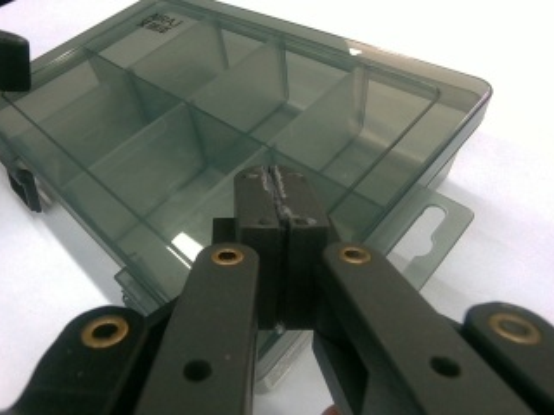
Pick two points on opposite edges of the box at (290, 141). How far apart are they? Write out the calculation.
Physical span ~ 20.1 cm
Endpoints: (7, 169), (476, 124)
Span in the image = sqrt((476 - 7)**2 + (169 - 124)**2) = 471 px
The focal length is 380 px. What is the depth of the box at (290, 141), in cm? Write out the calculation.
Distance from the camera = focal length * physical span / span in the image = 380 * 20.1 / 471 = 16.2 cm
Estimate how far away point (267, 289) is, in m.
0.081
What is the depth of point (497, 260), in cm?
14.3
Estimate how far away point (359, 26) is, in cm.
25.8
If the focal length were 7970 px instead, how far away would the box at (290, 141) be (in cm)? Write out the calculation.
Distance from the camera = focal length * physical span / span in the image = 7970 * 20.1 / 471 = 340.1 cm
